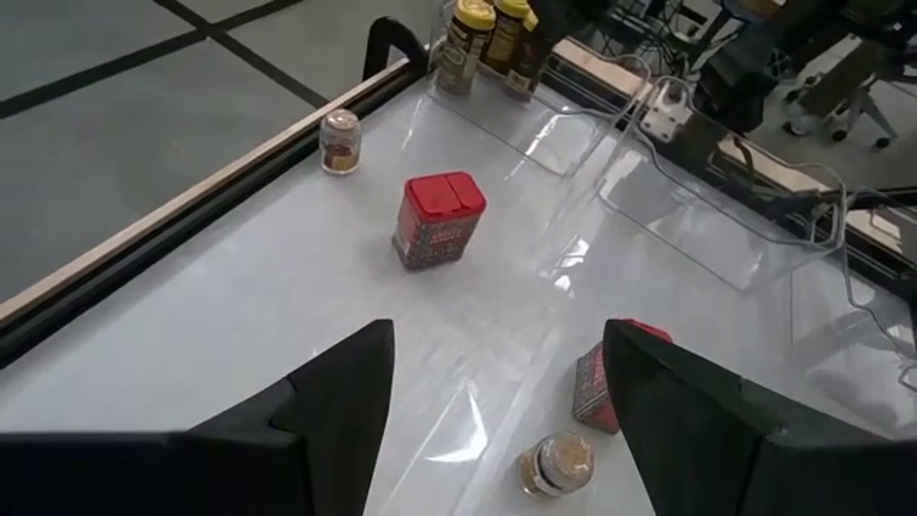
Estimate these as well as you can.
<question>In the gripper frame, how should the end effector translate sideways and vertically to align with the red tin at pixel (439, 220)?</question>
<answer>left 3.0 centimetres and down 4.5 centimetres</answer>
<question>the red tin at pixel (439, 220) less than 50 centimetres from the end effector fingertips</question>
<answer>yep</answer>
